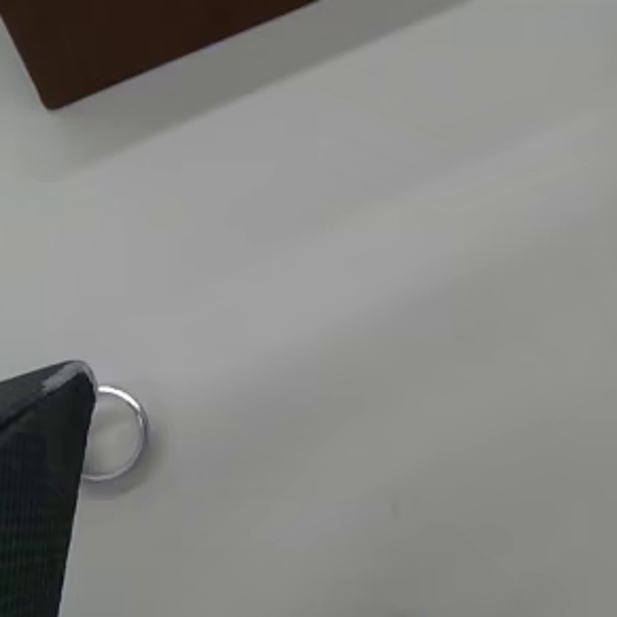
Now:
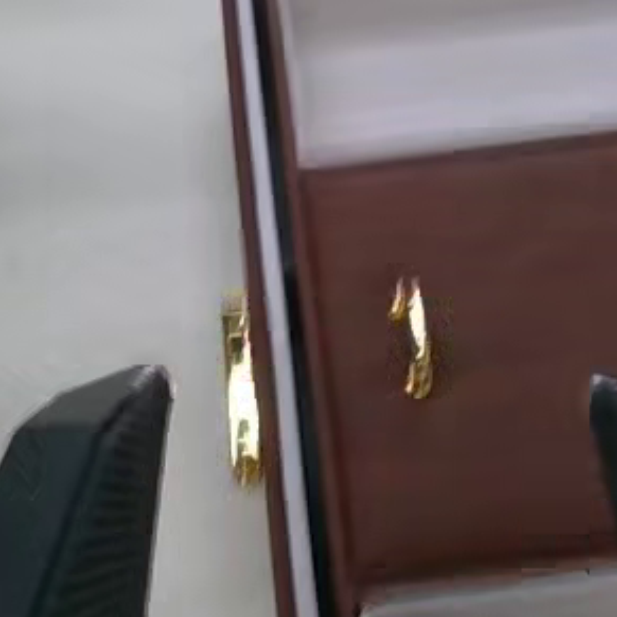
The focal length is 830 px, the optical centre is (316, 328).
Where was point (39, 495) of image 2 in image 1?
on the gripper
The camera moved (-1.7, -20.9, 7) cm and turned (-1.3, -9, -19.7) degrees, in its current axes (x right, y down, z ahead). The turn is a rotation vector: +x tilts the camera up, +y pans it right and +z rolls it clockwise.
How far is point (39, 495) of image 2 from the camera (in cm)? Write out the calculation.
Same point in image 1: it moves with the camera, so can't triangulate
Estimated depth ~ 6.7 cm
